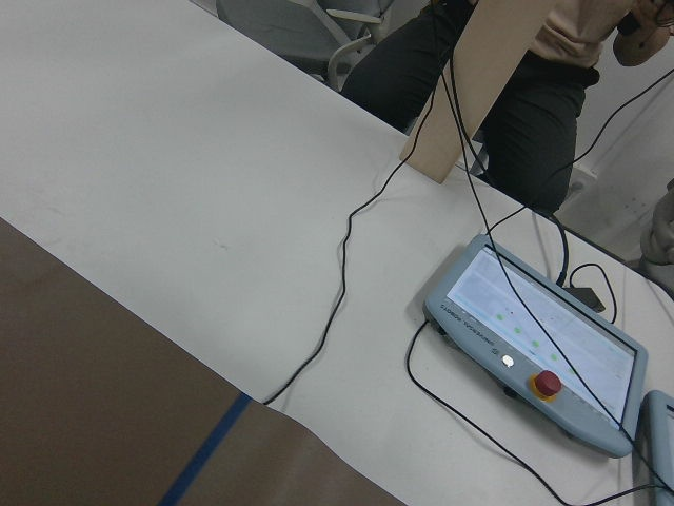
What depth does the camera see the surface at [53, 120] at? No need to be exact. Reply in plain English.
=> It's about 26 in away.
How far is the surface at [237, 403] from the surface at [157, 203]? No need to be exact. Reply in plain English.
=> My estimate is 14 in.
How far away does the surface at [589, 468] sit from the point where this was shot? No need to be exact. Reply in plain English.
=> The surface at [589, 468] sits about 23 in away.
